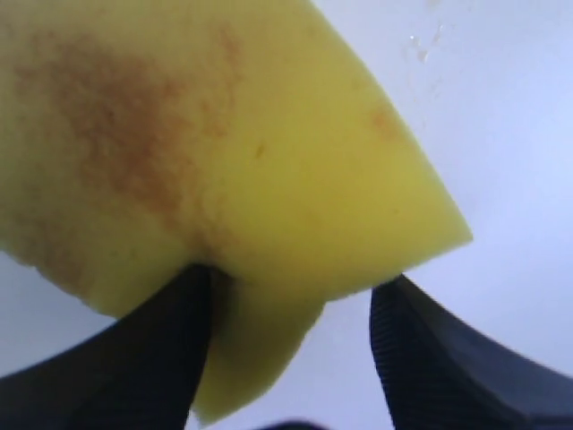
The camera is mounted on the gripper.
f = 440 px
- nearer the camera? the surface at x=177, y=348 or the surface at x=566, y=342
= surface at x=177, y=348
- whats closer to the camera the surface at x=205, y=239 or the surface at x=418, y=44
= surface at x=205, y=239
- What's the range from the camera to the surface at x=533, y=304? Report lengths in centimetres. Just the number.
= 17.0
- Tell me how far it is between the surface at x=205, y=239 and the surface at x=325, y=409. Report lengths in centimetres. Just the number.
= 11.1
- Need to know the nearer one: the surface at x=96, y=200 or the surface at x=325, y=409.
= surface at x=96, y=200
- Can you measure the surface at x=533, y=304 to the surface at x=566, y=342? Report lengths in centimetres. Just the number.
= 2.0
